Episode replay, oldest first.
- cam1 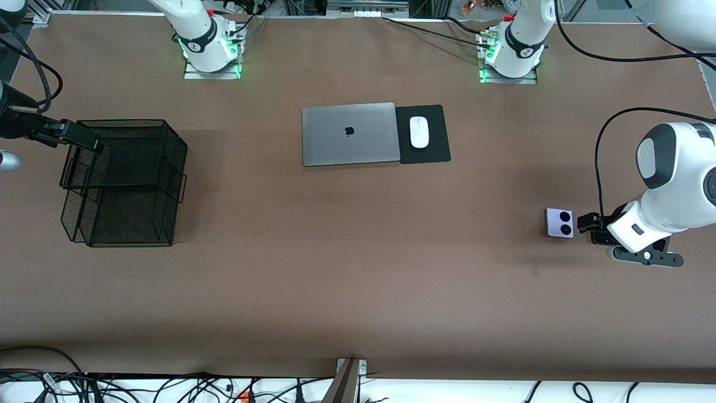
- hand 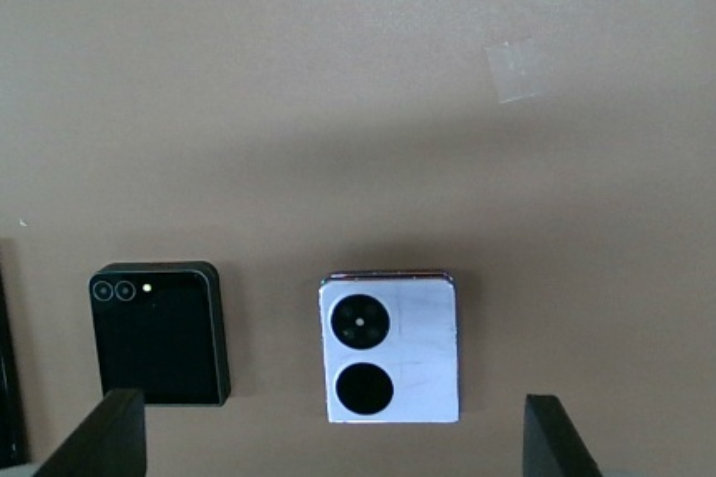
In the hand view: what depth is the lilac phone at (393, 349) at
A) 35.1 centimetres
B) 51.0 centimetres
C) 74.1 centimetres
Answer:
A
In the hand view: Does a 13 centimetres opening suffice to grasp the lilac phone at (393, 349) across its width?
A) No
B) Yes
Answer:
B
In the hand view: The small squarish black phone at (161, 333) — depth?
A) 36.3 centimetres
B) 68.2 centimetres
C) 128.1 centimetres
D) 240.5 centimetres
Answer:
A
